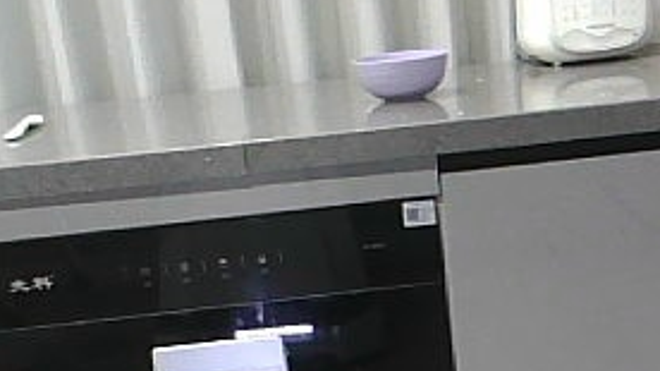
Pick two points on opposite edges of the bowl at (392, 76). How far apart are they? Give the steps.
Real size ≈ 11.6 cm
Edges: (360, 78), (446, 74)
Apparent size = sqrt((446 - 360)^2 + (78 - 74)^2) = 86 px
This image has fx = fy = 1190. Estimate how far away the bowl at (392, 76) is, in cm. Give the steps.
Depth = focal length * real size / apparent size = 1190 * 11.6 / 86 = 160.5 cm
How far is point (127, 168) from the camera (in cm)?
140.4
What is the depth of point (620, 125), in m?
1.438
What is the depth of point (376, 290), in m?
1.499
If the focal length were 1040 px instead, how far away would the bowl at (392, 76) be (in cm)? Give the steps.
Depth = focal length * real size / apparent size = 1040 * 11.6 / 86 = 140.3 cm
